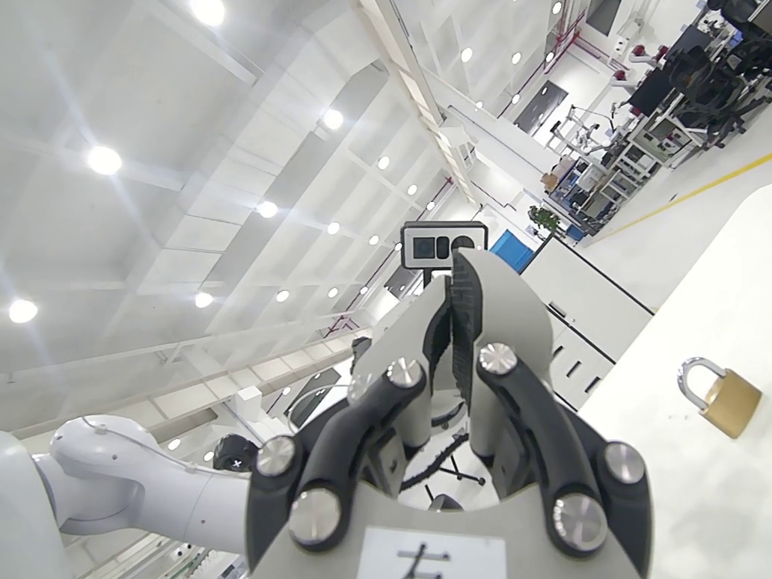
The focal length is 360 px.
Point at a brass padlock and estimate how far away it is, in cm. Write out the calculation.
Location: (731, 403)
Opposite edges: (700, 413), (732, 370)
Span in the image = sqrt((732 - 700)**2 + (413 - 370)**2) = 54 px
Actual span ~ 4.3 cm
Distance = focal length * actual span / span in the image = 360 * 4.3 / 54 = 28.7 cm
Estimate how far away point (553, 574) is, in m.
0.049
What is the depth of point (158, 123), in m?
2.661
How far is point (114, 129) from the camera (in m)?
2.450
